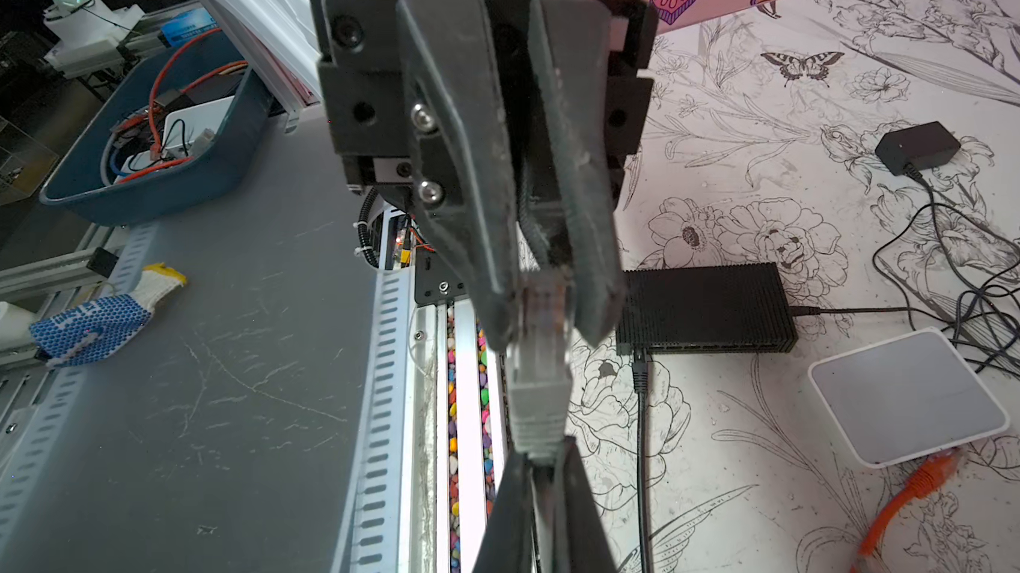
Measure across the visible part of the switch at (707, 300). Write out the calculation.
Actual span ~ 6.9 cm
Edges: (707, 267), (708, 352)
Apparent span = sqrt((708 - 707)**2 + (352 - 267)**2) = 85 px
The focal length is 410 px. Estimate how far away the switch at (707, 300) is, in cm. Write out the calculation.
Depth = focal length * actual span / apparent span = 410 * 6.9 / 85 = 33.3 cm
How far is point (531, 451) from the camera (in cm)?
8.4
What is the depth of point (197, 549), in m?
0.336
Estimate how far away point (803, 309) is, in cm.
34.7
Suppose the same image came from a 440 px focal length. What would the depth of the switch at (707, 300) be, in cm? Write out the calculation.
Depth = focal length * actual span / apparent span = 440 * 6.9 / 85 = 35.7 cm
